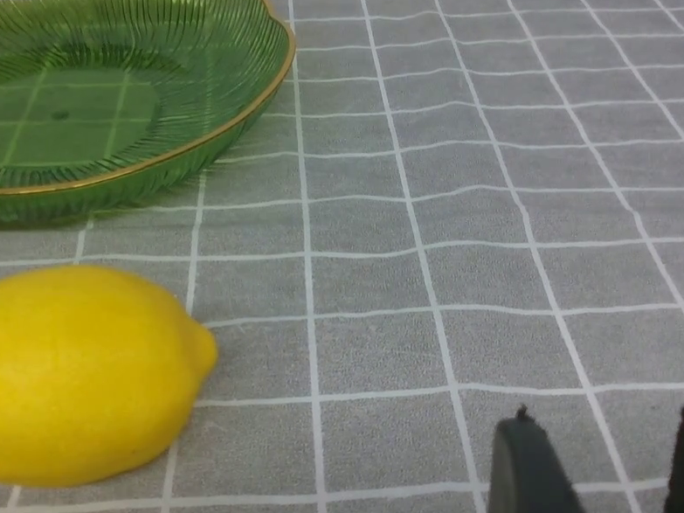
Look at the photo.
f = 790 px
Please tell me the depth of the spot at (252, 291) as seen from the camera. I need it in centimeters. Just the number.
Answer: 31.1
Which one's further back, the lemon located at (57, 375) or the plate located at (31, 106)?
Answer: plate
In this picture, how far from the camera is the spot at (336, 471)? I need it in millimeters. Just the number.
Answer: 247
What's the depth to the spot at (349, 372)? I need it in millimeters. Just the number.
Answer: 279
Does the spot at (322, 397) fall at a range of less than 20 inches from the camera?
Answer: Yep.
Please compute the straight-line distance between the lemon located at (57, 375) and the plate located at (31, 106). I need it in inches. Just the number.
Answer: 10.0
